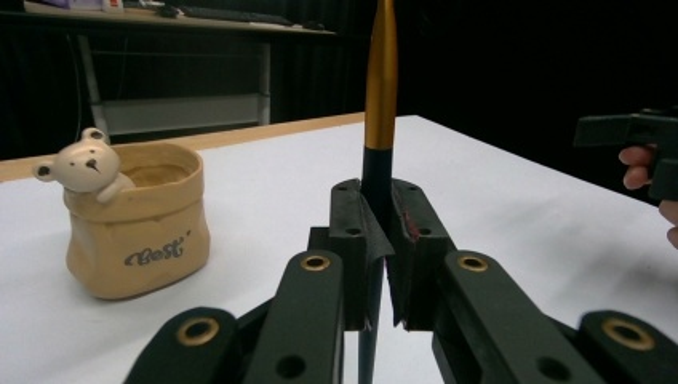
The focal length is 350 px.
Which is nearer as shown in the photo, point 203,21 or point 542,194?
point 542,194

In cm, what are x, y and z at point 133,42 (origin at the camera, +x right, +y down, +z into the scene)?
(-83.6, -60.9, 139.7)

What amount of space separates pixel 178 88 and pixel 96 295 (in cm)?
158.3

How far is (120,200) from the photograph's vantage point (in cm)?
18.5

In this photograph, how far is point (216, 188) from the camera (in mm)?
347

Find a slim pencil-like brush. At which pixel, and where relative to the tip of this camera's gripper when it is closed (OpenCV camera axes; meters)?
[379, 96], offset (0.001, -0.032, -0.023)

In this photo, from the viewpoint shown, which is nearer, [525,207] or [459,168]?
[525,207]

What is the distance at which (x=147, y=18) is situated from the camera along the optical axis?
100.9 centimetres

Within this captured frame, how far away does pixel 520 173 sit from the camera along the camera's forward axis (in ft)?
1.58

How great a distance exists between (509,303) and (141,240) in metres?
0.20

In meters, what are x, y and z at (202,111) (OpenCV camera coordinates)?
(-0.663, -0.393, 1.671)

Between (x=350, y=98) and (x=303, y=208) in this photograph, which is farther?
(x=350, y=98)

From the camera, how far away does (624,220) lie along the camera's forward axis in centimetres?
39.9

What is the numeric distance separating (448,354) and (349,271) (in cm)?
2.7

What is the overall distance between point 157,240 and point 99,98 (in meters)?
1.48

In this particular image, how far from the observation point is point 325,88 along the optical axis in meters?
2.47

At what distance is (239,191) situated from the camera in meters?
0.35

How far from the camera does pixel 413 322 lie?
3.30 inches
